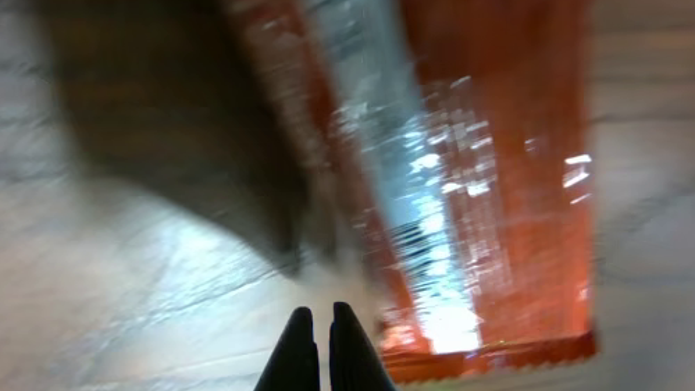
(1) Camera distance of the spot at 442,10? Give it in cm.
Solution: 7.5 cm, roughly.
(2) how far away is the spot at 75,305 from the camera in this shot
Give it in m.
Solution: 0.092 m, roughly.
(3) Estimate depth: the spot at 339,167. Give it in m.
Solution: Around 0.089 m.
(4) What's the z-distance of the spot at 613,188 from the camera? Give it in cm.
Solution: Close to 11.8 cm.
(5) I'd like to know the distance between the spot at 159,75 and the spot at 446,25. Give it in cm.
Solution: Estimated: 4.9 cm.
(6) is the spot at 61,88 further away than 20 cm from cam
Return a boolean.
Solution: false
